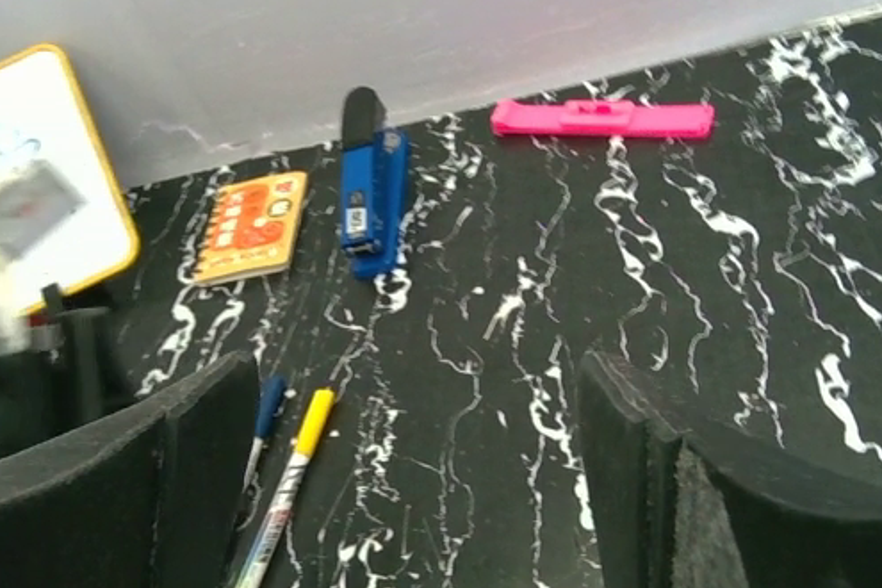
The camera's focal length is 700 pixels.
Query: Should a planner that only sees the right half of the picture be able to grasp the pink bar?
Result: yes
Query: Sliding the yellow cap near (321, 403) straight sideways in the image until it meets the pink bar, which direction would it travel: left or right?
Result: right
